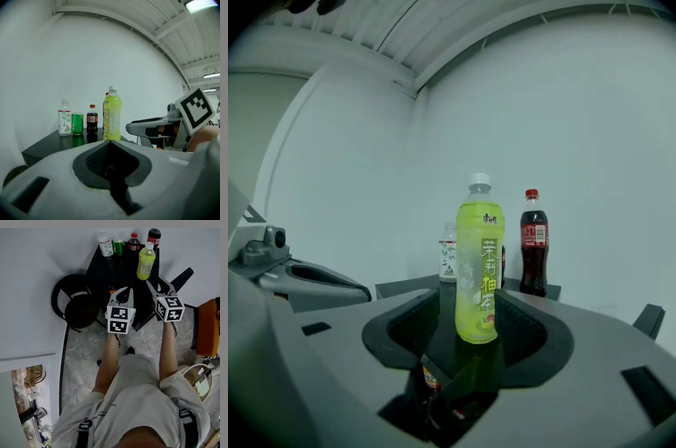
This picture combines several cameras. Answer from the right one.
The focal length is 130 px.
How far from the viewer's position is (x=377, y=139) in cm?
91.0

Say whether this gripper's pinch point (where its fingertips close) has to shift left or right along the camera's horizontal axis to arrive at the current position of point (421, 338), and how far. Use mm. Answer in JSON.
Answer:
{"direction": "left", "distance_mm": 27}

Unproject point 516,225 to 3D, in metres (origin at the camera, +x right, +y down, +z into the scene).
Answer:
(0.236, 0.005, 0.451)

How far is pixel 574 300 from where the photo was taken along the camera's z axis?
28.3 centimetres

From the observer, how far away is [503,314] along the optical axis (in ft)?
0.292

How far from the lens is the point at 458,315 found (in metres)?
0.152

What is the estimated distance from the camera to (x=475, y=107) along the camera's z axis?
625 millimetres

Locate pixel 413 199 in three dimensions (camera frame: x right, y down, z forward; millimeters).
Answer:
(-276, -169, 914)

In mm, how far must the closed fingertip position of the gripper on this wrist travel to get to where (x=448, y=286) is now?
269

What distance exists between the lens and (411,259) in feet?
2.921

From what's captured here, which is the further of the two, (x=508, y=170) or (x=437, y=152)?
(x=437, y=152)

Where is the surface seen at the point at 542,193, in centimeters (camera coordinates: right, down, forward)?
(31.1, -10.6, 38.9)

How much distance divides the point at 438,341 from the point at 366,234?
3.065 ft

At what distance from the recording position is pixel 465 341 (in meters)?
0.135

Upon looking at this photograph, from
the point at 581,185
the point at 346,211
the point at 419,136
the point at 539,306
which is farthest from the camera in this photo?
the point at 419,136

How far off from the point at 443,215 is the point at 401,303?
0.640 meters

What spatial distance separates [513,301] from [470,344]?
0.356 feet

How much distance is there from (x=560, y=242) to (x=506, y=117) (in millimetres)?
594

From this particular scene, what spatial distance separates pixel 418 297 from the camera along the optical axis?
9.1cm

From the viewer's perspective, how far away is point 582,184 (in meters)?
0.293

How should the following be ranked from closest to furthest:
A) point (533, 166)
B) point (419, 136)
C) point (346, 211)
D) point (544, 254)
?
point (544, 254) → point (533, 166) → point (346, 211) → point (419, 136)

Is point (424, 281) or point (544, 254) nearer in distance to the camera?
point (544, 254)

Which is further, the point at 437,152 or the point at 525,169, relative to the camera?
the point at 437,152

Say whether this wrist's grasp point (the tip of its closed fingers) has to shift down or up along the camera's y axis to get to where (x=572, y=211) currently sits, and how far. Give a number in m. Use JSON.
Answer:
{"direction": "up", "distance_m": 0.094}

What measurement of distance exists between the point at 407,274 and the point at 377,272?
22.7 cm

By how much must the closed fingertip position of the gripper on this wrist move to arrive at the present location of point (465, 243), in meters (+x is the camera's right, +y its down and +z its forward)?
(0.012, -0.030, 0.046)

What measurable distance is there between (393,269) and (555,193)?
1.069 meters
